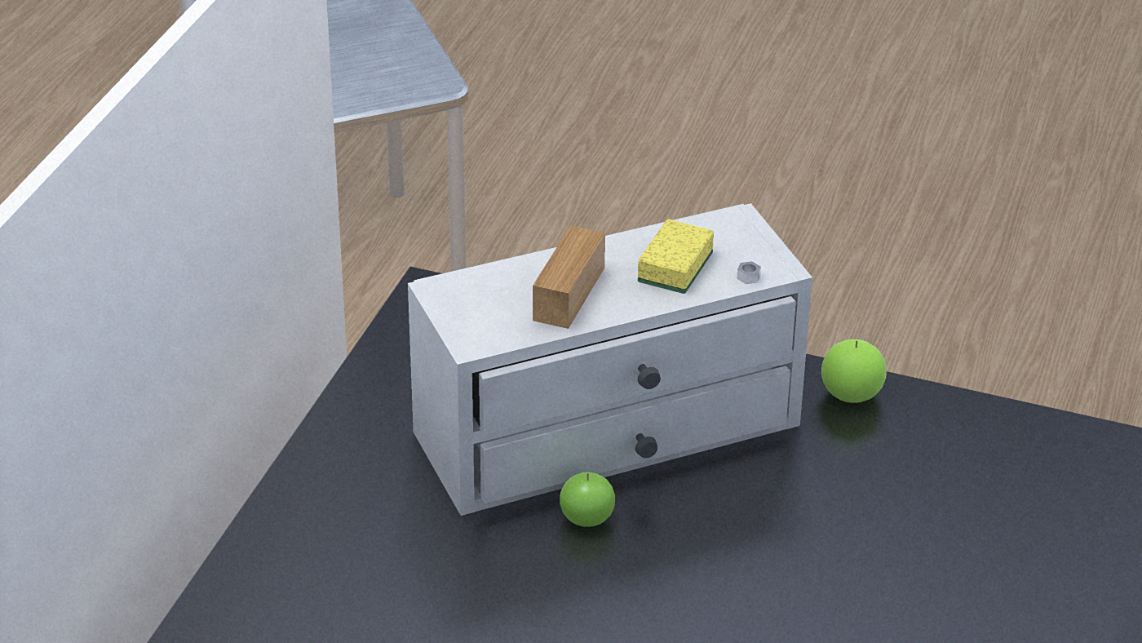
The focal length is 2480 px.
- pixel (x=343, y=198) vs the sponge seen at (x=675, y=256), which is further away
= pixel (x=343, y=198)
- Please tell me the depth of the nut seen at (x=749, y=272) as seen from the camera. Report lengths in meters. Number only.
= 3.0
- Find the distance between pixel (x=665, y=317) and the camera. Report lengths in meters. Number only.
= 2.9
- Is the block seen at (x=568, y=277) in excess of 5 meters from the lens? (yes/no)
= no
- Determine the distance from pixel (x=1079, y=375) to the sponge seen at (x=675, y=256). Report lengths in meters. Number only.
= 1.7
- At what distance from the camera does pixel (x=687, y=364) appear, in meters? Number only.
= 3.0
